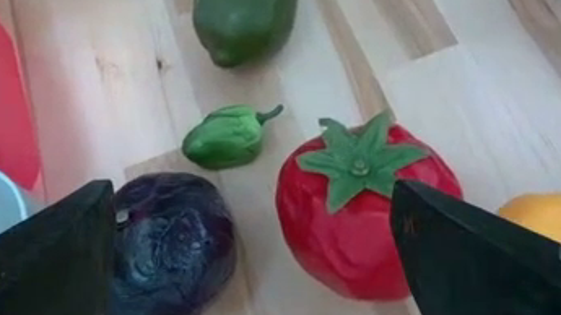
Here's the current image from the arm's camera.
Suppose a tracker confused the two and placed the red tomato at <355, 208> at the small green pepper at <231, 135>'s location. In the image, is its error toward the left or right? Left
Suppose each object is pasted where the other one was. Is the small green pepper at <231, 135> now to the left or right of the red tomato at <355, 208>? Right
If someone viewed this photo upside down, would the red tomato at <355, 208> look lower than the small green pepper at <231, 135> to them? No
